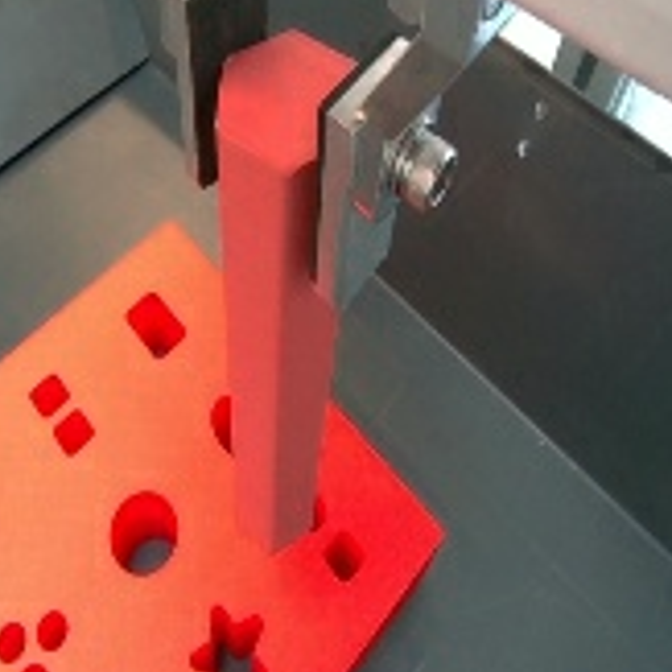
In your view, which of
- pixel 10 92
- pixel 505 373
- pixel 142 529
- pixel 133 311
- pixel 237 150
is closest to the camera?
pixel 237 150

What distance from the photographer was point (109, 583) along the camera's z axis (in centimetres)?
31.0

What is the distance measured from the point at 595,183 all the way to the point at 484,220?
0.230 feet

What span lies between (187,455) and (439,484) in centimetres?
16.1

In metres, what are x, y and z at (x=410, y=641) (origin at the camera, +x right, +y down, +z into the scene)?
(0.041, 0.129, 0.369)

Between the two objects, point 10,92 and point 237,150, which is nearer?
point 237,150

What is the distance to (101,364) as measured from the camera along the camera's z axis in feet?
1.196

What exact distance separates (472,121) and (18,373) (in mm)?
279

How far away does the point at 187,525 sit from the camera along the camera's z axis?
1.079 ft

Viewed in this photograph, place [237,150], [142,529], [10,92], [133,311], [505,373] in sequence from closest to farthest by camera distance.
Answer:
[237,150] → [142,529] → [133,311] → [505,373] → [10,92]

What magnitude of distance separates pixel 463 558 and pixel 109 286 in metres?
0.249

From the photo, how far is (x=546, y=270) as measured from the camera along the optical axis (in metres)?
0.380

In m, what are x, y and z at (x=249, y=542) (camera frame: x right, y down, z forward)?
(-0.045, 0.080, 0.329)

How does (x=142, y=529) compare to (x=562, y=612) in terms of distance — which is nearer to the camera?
(x=142, y=529)

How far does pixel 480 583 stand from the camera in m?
0.390

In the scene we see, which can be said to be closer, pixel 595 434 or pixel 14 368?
pixel 14 368

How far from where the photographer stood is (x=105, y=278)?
39.2 cm

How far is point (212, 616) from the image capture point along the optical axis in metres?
0.314

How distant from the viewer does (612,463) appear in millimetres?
414

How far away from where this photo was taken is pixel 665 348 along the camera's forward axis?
0.354 meters

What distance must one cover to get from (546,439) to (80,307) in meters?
0.305

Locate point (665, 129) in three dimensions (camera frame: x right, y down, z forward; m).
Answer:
(0.240, -0.114, 0.506)

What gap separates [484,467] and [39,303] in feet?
1.030
